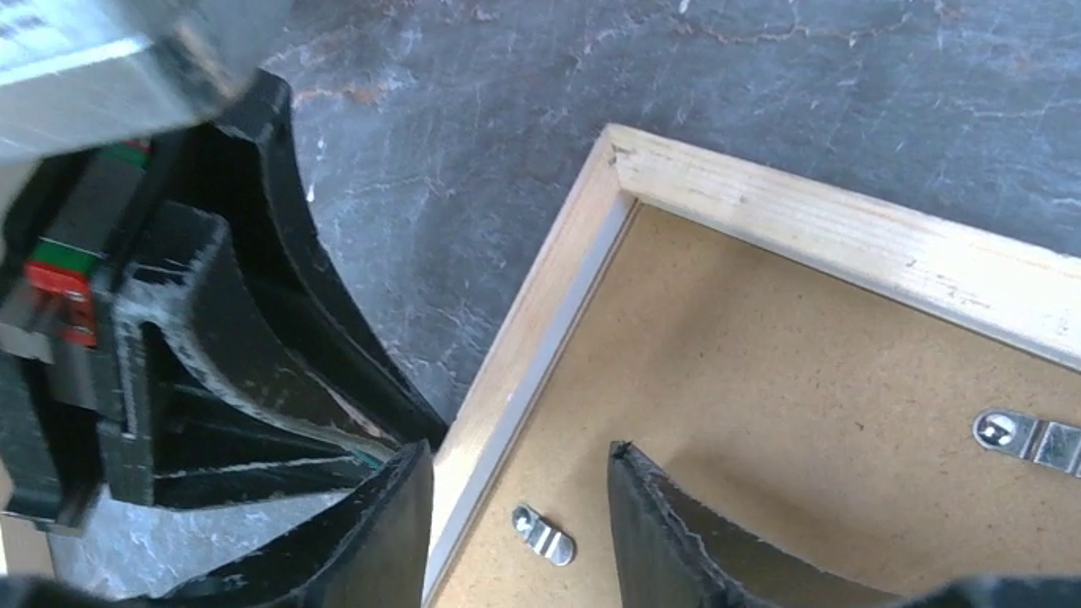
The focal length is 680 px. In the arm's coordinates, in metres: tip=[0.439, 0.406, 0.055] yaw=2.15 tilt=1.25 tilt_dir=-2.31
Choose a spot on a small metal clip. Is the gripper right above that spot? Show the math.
Small metal clip: pixel (1047, 441)
Going straight down, the gripper lands at: (590, 472)
Offset right in the picture ≈ 0.094 m
Offset up in the picture ≈ -0.003 m
Picture right, in the arm's axes = (cos(yaw), sin(yaw)) = (cos(2.15), sin(2.15)) = (-0.547, 0.837)
Picture up, in the arm's axes = (-sin(yaw), cos(yaw)) = (-0.837, -0.547)
Move = offset right × picture right + offset up × picture up = 0.094 × (-0.547, 0.837) + (-0.003) × (-0.837, -0.547) = (-0.049, 0.080) m
Target = tip + move = (0.439, 0.406) + (-0.049, 0.080) = (0.390, 0.486) m
Distance to move = √((-0.049)² + 0.080²) = 0.094 m
Lined up (within 0.02 m)? 0.094 ≥ 0.02, so no
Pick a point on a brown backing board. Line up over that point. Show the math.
Brown backing board: pixel (791, 389)
Going straight down, the gripper lands at: (590, 472)
Offset right in the picture ≈ 0.051 m
Offset up in the picture ≈ 0.013 m
Picture right, in the arm's axes = (cos(yaw), sin(yaw)) = (cos(2.15), sin(2.15)) = (-0.547, 0.837)
Picture up, in the arm's axes = (-sin(yaw), cos(yaw)) = (-0.837, -0.547)
Move = offset right × picture right + offset up × picture up = 0.051 × (-0.547, 0.837) + 0.013 × (-0.837, -0.547) = (-0.039, 0.036) m
Target = tip + move = (0.439, 0.406) + (-0.039, 0.036) = (0.400, 0.442) m
Distance to move = √((-0.039)² + 0.036²) = 0.053 m
Lined up to begin with (within 0.02 m)? 0.053 ≥ 0.02, so no
